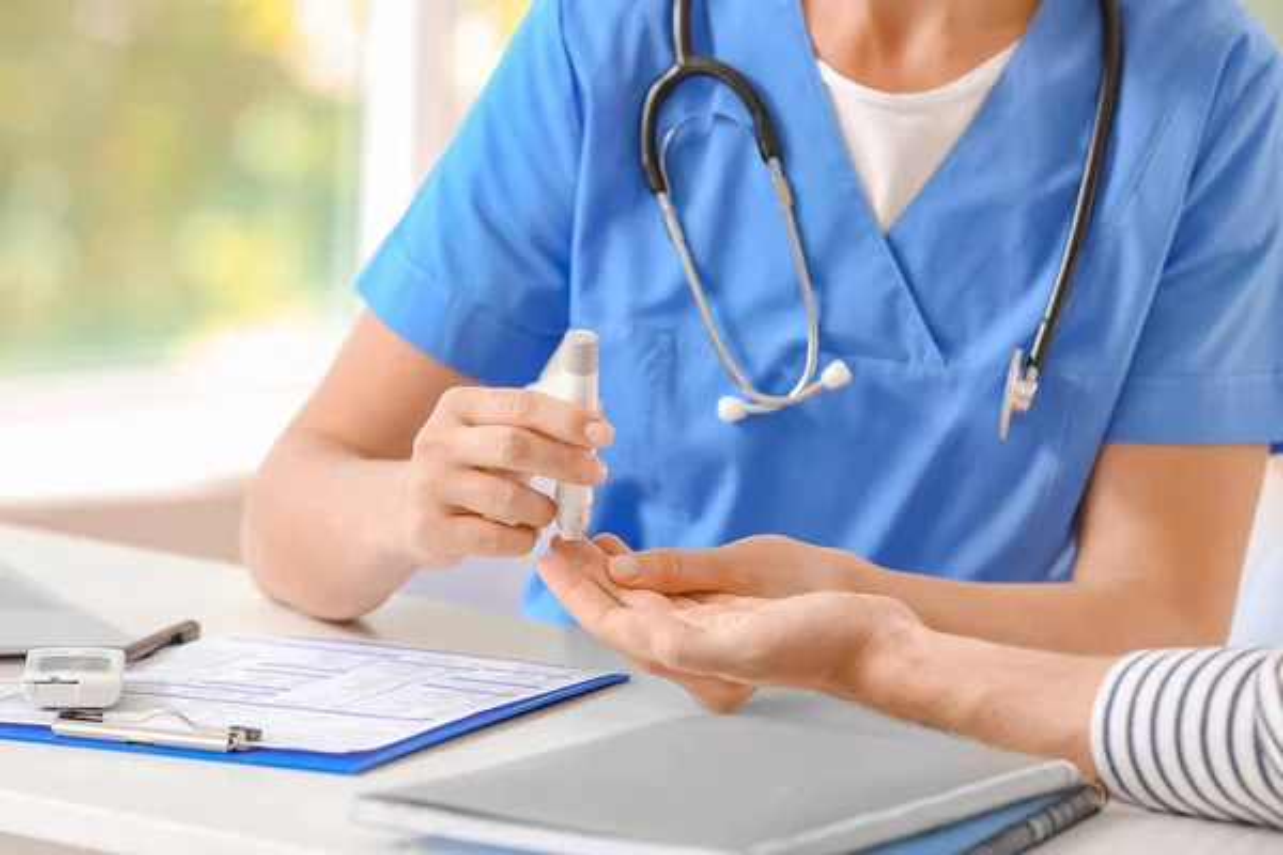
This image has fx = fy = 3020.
(1) Range to the white lancing device? Answer in a sentence.
Solution: The image puts the white lancing device at a depth of 4.8 ft.
(2) is the camera less than 10 ft away from the point at (x=610, y=514)
Solution: yes
(3) I need to know: is the point at (x=999, y=548) over 3 ft from the camera?
Solution: yes
